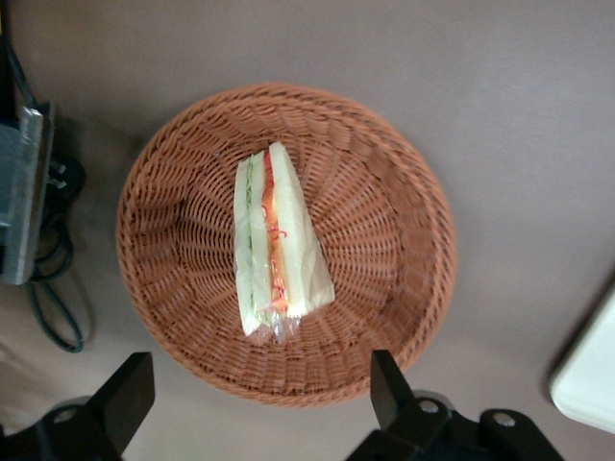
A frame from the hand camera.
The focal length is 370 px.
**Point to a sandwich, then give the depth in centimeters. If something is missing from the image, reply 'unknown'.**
[276, 241], 26.5cm

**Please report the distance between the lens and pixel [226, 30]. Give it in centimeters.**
31.8

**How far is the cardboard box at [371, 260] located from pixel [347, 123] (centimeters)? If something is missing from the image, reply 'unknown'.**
unknown

